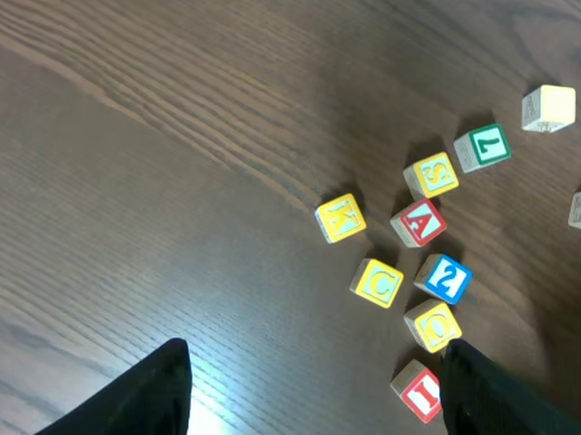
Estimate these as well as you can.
Operator: distance camera the point at x=48, y=249
Robot: 34.9 cm
Operator: How far into the scene is the point at x=268, y=112, counting from the camera?
Robot: 36.4 cm
Operator: What is the true 3D distance from the point at x=144, y=201 to the point at x=217, y=301?
Robot: 10.2 cm
Operator: What distance is the point at x=217, y=301 from the camera at?
Robot: 34.9 cm
Operator: Less than 15 cm between the lens and the point at x=250, y=124?
Robot: No
Operator: Find the distance between the point at x=300, y=361 and the camera.
Robot: 34.6 cm
Operator: Give the depth of the point at x=144, y=201 relative to the camera.
Robot: 35.5 cm
